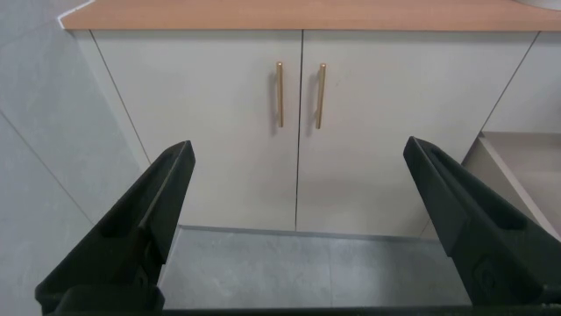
### How far is the cabinet doors at (298, 132) from me, looking through this camera?
a. 111 cm
b. 191 cm
c. 65 cm
c. 65 cm

### Verify: the spot at pixel (296, 51) has smaller depth from the camera than the spot at pixel (133, 133).
a. Yes
b. No
a. Yes

### What's the range from the camera to the spot at pixel (352, 17)?
a. 78 cm
b. 29 cm
c. 48 cm
c. 48 cm

### What is the Euclidean distance between the spot at pixel (133, 133) and the cabinet doors at (298, 132)?
a. 28 cm
b. 20 cm
c. 39 cm
c. 39 cm

### The spot at pixel (296, 51) from the spot at pixel (68, 139), distance?
a. 23 cm
b. 32 cm
c. 63 cm
d. 45 cm
d. 45 cm

### I want to know how far the spot at pixel (56, 208) is from the camera.
a. 12 cm
b. 25 cm
c. 51 cm
d. 6 cm
c. 51 cm

### Could you figure out which of the spot at pixel (29, 107) and the spot at pixel (535, 89) is farther away?
a. the spot at pixel (29, 107)
b. the spot at pixel (535, 89)
b. the spot at pixel (535, 89)

